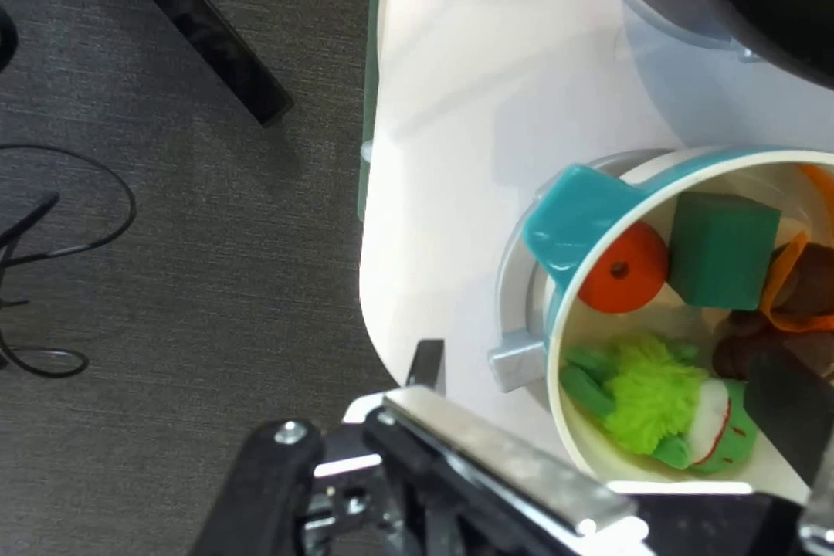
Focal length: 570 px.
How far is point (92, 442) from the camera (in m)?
1.20
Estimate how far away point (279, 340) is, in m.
1.14
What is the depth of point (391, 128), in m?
0.23
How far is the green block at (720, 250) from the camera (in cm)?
19.3
